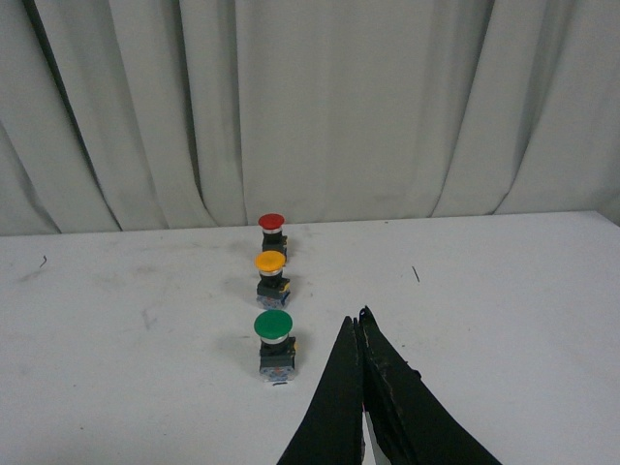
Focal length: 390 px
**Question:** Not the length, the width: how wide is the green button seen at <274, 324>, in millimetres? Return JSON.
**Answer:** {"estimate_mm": 38}

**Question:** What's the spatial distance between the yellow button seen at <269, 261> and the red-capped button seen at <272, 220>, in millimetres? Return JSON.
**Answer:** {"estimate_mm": 106}

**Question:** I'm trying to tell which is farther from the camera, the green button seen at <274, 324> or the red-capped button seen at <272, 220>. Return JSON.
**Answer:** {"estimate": "red-capped button"}

